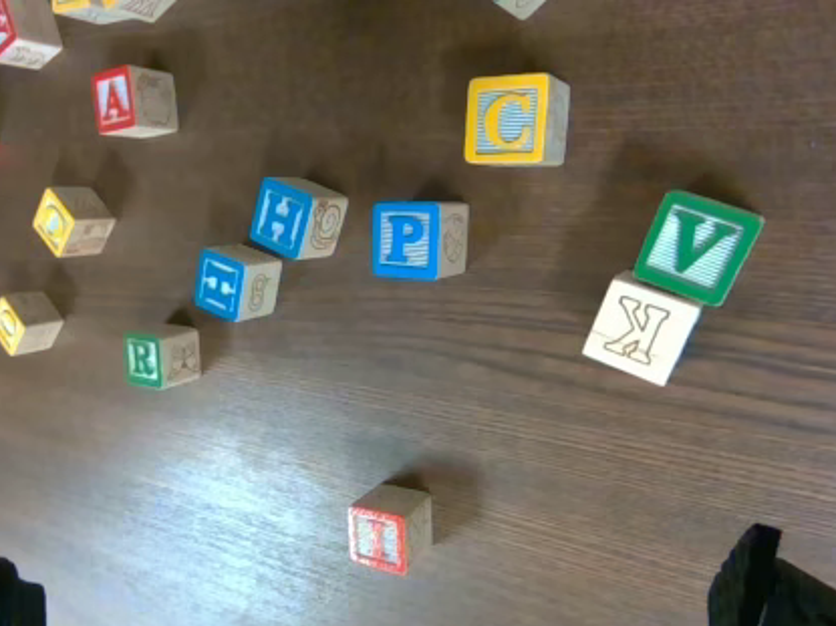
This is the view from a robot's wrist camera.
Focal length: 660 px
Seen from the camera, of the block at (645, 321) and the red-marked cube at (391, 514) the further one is the red-marked cube.
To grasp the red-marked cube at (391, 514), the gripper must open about 1.6 inches.
